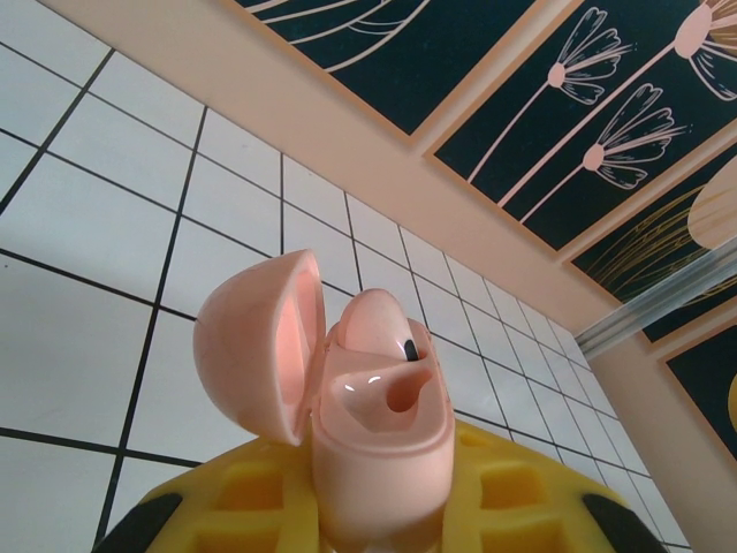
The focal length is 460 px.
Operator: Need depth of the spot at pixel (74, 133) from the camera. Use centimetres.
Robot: About 35.0 cm.
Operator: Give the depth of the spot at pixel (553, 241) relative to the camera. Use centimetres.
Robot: About 74.1 cm.
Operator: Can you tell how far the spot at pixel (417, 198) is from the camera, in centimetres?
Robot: About 64.2 cm.
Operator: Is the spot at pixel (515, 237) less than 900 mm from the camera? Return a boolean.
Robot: True
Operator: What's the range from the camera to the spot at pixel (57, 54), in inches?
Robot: About 15.5 in.
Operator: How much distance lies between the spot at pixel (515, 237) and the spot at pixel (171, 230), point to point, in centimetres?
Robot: About 53.8 cm.
